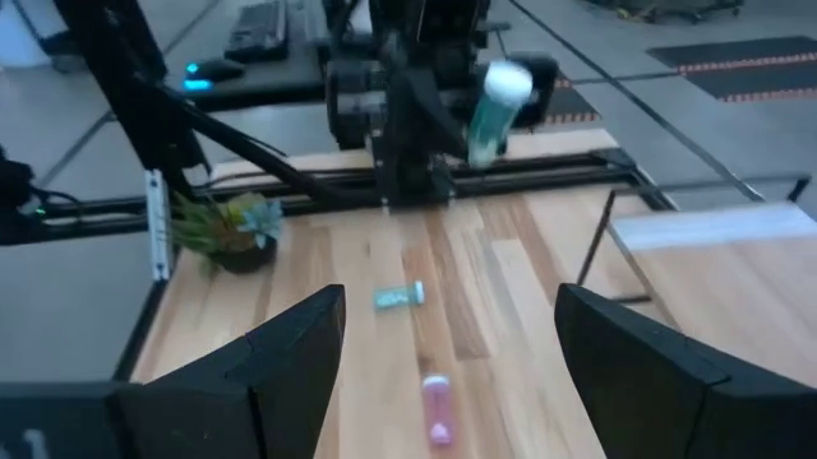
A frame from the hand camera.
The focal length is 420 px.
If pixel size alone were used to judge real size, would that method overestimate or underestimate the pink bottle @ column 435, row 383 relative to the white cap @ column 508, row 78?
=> underestimate
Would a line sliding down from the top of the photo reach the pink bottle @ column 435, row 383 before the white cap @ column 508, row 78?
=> no
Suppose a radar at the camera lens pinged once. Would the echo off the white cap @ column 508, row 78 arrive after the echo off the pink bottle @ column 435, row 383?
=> no
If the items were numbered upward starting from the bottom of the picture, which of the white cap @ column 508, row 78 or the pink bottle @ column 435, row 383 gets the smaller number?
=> the pink bottle
